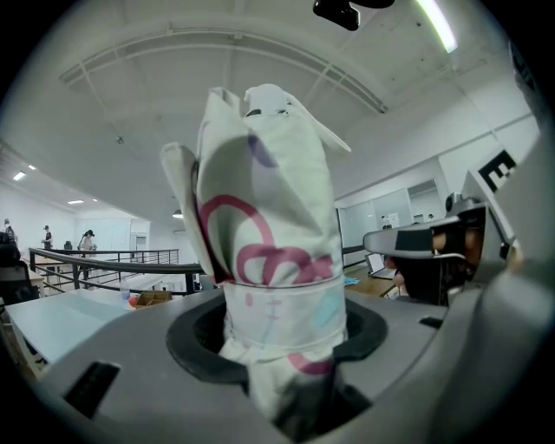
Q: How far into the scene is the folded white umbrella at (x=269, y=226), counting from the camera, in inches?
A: 2.3in
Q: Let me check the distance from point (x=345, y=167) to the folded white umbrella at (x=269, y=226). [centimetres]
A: 374.6cm
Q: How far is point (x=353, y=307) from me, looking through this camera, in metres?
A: 0.068m
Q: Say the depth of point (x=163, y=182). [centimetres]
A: 342.4cm
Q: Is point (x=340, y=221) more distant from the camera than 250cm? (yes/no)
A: Yes
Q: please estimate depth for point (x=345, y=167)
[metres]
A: 3.045m
